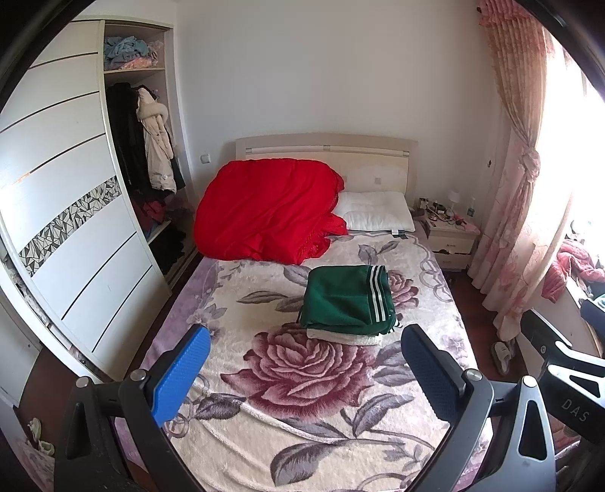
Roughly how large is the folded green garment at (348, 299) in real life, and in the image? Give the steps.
Physical size ≈ 25.8 cm
Edges: (304, 298), (392, 301)
Size in the image = sqrt((392 - 304)^2 + (301 - 298)^2) = 88 px
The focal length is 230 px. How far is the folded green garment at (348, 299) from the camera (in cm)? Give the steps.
Distance from the camera = focal length * physical size / size in the image = 230 * 25.8 / 88 = 67.4 cm
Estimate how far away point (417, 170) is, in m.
1.410
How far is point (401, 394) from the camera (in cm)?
55.8
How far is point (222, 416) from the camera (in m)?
0.515
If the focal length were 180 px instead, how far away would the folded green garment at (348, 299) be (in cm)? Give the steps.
Distance from the camera = focal length * physical size / size in the image = 180 * 25.8 / 88 = 52.8 cm
